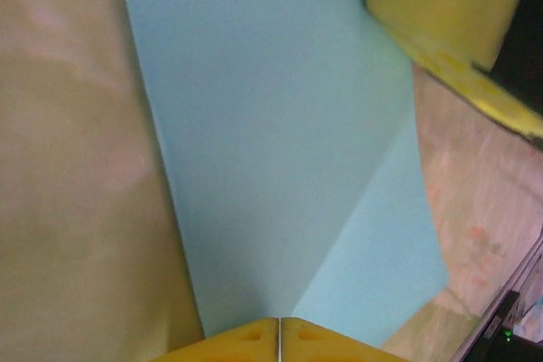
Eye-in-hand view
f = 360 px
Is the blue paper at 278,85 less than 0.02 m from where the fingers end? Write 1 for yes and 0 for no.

0

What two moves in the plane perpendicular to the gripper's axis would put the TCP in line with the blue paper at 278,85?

0.001 m to the left, 0.056 m up

